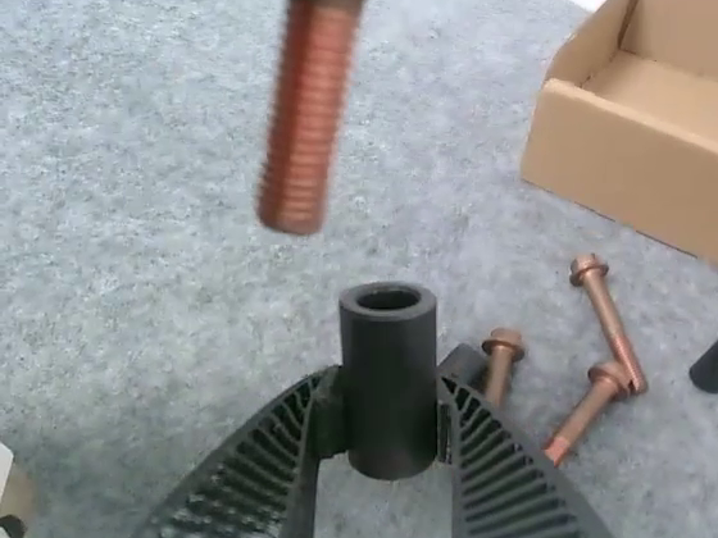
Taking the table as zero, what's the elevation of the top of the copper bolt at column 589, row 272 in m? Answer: 0.015 m.
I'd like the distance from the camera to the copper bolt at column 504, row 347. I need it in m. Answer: 0.269 m.
